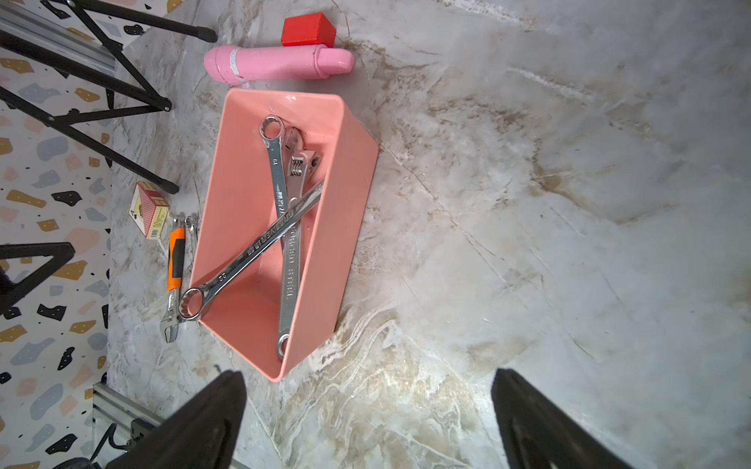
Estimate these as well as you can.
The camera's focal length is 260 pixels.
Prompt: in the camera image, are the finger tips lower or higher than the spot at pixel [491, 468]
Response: Higher.

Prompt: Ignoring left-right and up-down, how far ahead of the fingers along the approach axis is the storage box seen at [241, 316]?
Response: 0.169 m.

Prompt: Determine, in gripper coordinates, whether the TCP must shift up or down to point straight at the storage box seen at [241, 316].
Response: Down.

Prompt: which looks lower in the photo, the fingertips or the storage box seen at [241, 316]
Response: The fingertips.

